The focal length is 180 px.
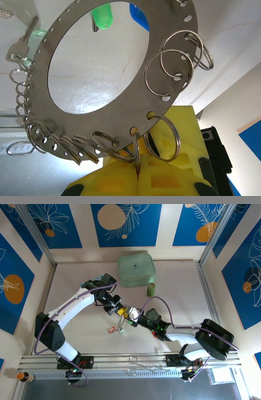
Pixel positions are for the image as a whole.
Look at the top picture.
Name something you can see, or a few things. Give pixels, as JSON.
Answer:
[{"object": "keyring", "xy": [108, 124]}]

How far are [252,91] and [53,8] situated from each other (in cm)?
65.4

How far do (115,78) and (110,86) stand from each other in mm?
21

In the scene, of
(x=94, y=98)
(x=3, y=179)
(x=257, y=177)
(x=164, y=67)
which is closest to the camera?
(x=164, y=67)

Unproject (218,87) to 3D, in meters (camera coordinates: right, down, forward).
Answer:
(0.266, -0.032, 0.532)

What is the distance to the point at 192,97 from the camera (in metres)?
0.512

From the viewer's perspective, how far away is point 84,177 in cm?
7.0

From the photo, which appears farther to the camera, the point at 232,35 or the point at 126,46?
the point at 232,35

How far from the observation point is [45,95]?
0.167 m

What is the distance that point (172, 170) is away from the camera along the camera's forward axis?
72 mm

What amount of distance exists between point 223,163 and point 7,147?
0.363 meters

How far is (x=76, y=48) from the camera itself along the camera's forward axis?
23.2 centimetres

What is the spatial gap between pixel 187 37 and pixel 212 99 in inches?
21.86

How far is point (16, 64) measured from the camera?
215 mm

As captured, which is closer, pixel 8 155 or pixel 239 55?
pixel 8 155

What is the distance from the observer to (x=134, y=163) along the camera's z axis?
3.15 inches

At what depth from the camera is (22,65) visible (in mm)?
217

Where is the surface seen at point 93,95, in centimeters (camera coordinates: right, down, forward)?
(-6.6, -0.4, 32.2)
